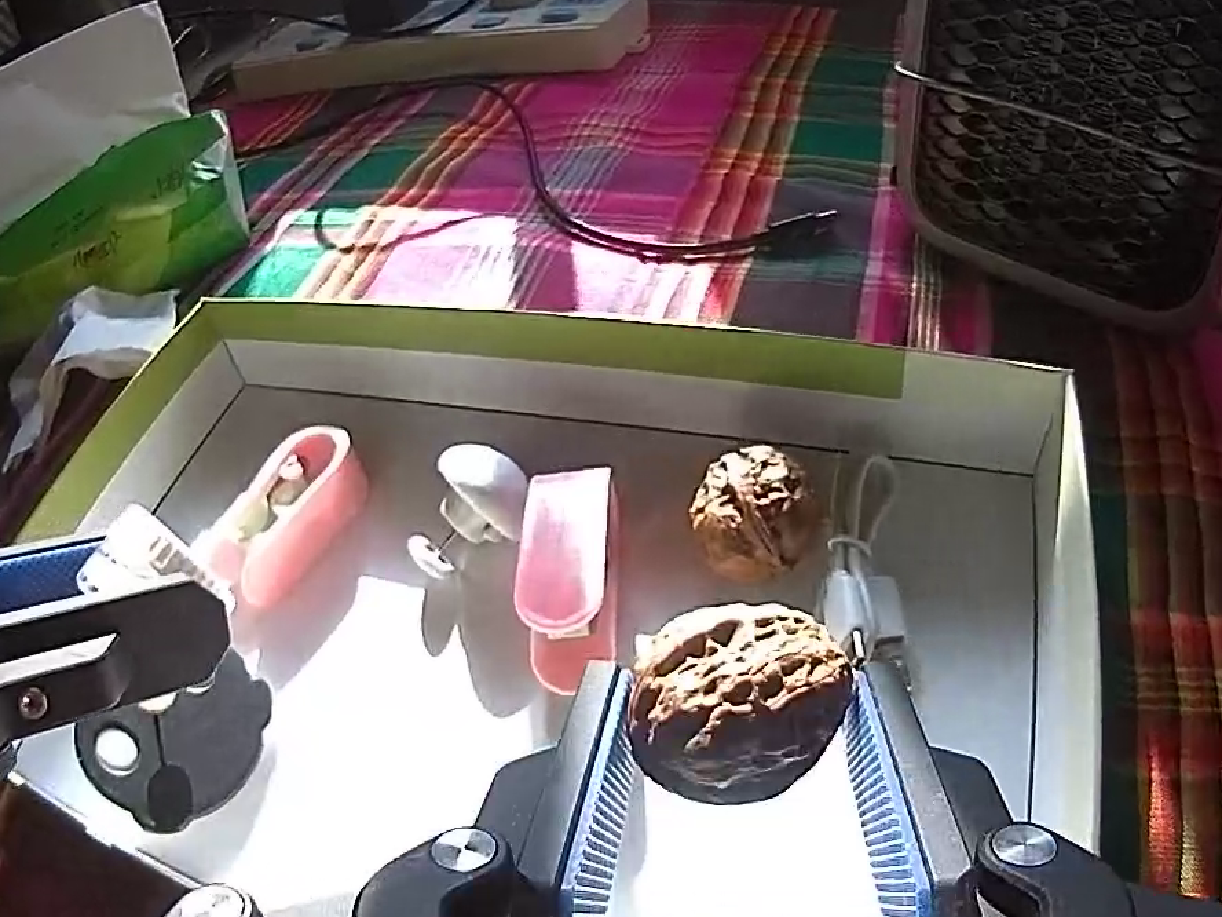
The length of the pink scoop at (566, 552) is what? Reply in plain English. -> Taking its longest dimension, the pink scoop at (566, 552) measures about 46 mm.
Compute the depth of the box at (405, 690) in camera coordinates. Reply in plain English. -> From the look of it, the box at (405, 690) is 169 mm from the camera.
